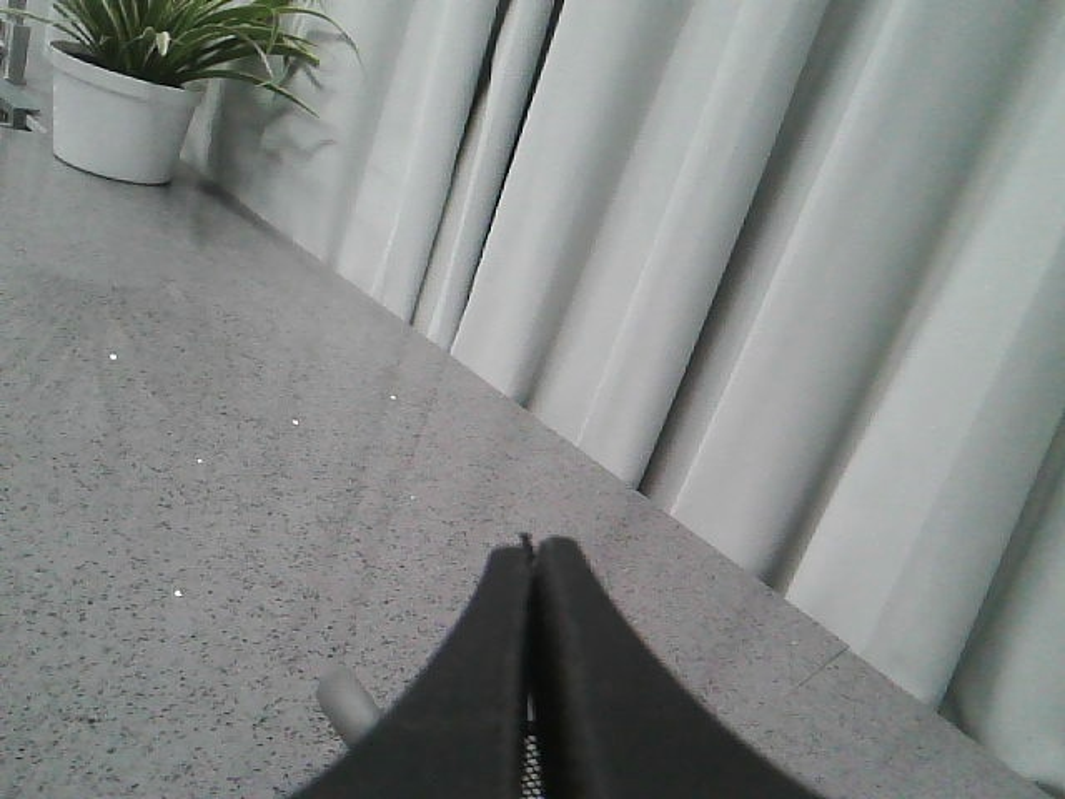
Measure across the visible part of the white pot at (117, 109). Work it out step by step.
Real size ≈ 12.9 cm
Opposite edges: (91, 174), (123, 76)
Size in the image = √((123 - 91)² + (174 - 76)²) = 103 px
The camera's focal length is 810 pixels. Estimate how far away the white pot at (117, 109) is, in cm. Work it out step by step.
Distance = focal length × real size / size in the image = 810 × 12.9 / 103 = 101.4 cm
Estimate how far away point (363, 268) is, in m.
0.973
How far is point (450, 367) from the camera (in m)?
0.845
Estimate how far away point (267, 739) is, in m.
0.364
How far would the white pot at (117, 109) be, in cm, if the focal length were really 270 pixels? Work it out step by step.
Distance = focal length × real size / size in the image = 270 × 12.9 / 103 = 33.8 cm
